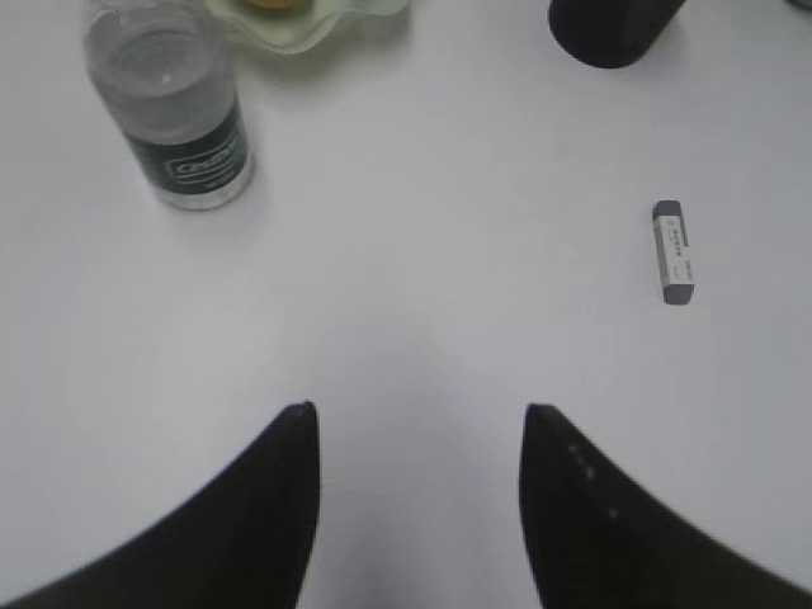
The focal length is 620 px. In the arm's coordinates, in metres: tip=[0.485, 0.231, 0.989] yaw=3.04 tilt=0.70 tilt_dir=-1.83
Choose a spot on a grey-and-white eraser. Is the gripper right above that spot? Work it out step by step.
Grey-and-white eraser: at (669, 221)
Spot straight below the gripper: (356, 475)
Gap right in the picture ≈ 0.186 m
Gap up in the picture ≈ 0.153 m
Picture right, in the arm's axes = (cos(yaw), sin(yaw)) = (cos(3.04), sin(3.04)) = (-0.995, 0.101)
Picture up, in the arm's axes = (-sin(yaw), cos(yaw)) = (-0.101, -0.995)
Move = gap right · picture right + gap up · picture up = 0.186 · (-0.995, 0.101) + 0.153 · (-0.101, -0.995) = (-0.201, -0.133) m
Target = tip + move = (0.485, 0.231) + (-0.201, -0.133) = (0.284, 0.098) m
Length of the move = √((-0.201)² + (-0.133)²) = 0.241 m
Lined up (within 0.02 m)? 0.241 ≥ 0.02, so no
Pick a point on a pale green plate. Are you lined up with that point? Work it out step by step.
Pale green plate: at (294, 31)
Spot straight below the gripper: (356, 475)
Gap right in the picture ≈ -0.048 m
Gap up in the picture ≈ 0.260 m
Picture right, in the arm's axes = (cos(yaw), sin(yaw)) = (cos(3.04), sin(3.04)) = (-0.995, 0.101)
Picture up, in the arm's axes = (-sin(yaw), cos(yaw)) = (-0.101, -0.995)
Move = gap right · picture right + gap up · picture up = -0.048 · (-0.995, 0.101) + 0.260 · (-0.101, -0.995) = (0.022, -0.264) m
Target = tip + move = (0.485, 0.231) + (0.022, -0.264) = (0.507, -0.033) m
Length of the move = √(0.022² + (-0.264)²) = 0.265 m
Lined up (within 0.02 m)? 0.265 ≥ 0.02, so no
